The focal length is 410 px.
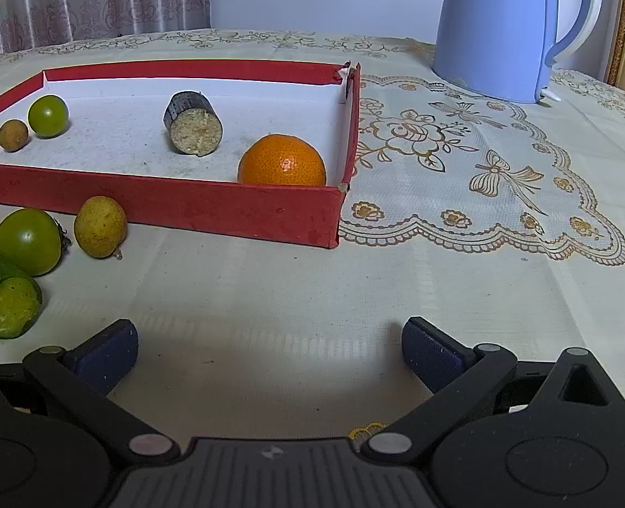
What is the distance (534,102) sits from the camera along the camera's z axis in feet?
1.386

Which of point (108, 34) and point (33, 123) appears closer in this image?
point (33, 123)

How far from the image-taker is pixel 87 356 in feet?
0.300

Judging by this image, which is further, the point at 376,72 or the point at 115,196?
the point at 376,72

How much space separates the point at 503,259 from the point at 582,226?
0.088 metres

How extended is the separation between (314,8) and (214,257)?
3.654 ft

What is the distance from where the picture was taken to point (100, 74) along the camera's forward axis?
1.084ft

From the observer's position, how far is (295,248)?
0.659 feet

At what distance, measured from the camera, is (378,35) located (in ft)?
3.335

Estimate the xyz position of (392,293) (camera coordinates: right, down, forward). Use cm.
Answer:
(3.6, 1.8, 18.3)

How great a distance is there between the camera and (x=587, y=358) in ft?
0.259

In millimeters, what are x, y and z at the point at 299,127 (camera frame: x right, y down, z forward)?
(-9, -95, 298)

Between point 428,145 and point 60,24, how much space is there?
1.031m

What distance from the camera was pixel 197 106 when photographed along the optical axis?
0.802 ft

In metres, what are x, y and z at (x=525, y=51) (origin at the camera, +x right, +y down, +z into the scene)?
(0.249, -0.222, 0.378)

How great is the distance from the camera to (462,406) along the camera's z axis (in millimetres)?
69

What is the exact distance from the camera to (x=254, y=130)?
11.48 inches

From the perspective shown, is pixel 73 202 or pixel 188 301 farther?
pixel 73 202

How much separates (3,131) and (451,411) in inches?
13.48

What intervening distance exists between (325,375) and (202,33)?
610 mm

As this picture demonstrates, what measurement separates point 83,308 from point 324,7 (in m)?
1.144

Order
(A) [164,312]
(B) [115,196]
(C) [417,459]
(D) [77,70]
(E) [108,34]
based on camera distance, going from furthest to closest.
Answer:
(E) [108,34], (D) [77,70], (B) [115,196], (A) [164,312], (C) [417,459]

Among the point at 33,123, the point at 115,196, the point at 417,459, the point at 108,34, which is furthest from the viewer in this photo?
the point at 108,34
